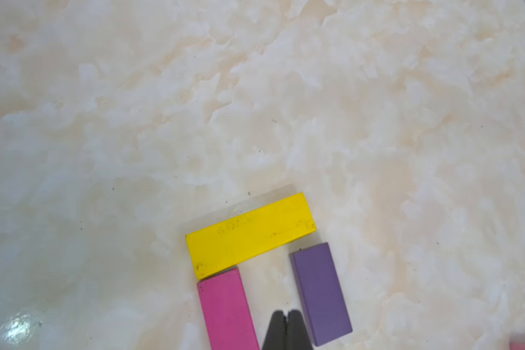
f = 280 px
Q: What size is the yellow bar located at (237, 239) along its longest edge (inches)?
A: 3.5 inches
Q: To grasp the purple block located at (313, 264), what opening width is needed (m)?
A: 0.030 metres
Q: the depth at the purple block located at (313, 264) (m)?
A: 0.206 metres
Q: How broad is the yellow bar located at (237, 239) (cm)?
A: 2.8 centimetres
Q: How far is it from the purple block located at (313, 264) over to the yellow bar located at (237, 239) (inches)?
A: 2.2 inches
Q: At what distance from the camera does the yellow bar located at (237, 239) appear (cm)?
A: 19.8 centimetres
